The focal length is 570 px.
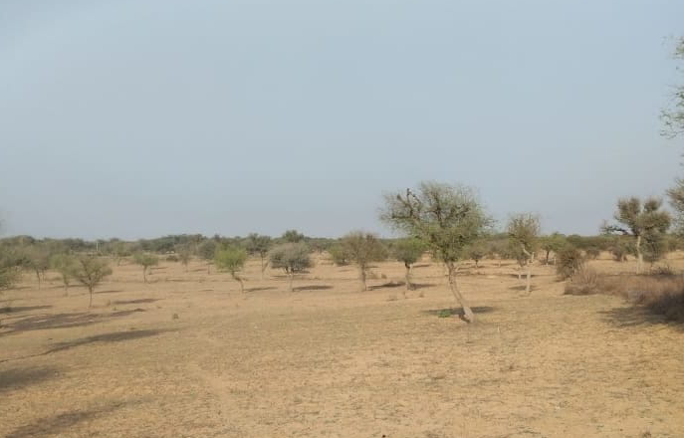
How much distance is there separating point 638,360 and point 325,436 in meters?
8.19

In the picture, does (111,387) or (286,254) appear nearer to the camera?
(111,387)

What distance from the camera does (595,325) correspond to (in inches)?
757

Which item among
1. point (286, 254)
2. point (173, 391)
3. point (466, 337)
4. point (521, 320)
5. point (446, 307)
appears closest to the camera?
point (173, 391)

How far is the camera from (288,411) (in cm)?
1158

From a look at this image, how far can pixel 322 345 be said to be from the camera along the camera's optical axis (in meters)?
19.6

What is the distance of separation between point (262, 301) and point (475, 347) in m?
26.7

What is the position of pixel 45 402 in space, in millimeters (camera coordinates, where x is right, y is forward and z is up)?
(-7155, 13923, -4432)

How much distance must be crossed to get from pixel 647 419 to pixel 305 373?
8487mm

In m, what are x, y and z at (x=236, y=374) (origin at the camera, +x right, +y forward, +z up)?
(-2.91, 15.84, -4.30)

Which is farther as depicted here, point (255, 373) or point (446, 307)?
point (446, 307)

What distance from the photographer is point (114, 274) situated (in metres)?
78.9

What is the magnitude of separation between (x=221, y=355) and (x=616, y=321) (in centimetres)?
1358

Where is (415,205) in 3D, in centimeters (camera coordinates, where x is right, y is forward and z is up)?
(294, 2277, 53)

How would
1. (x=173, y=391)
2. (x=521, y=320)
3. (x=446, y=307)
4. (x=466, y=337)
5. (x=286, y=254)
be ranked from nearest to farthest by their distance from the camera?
1. (x=173, y=391)
2. (x=466, y=337)
3. (x=521, y=320)
4. (x=446, y=307)
5. (x=286, y=254)

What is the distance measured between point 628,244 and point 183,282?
151ft

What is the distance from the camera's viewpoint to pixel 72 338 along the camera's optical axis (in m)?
26.2

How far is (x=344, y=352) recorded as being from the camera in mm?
17827

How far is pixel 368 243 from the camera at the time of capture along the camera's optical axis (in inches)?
1964

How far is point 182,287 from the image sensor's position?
5780 centimetres

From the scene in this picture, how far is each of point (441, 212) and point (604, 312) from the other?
747 cm

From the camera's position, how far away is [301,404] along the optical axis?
12.1 metres
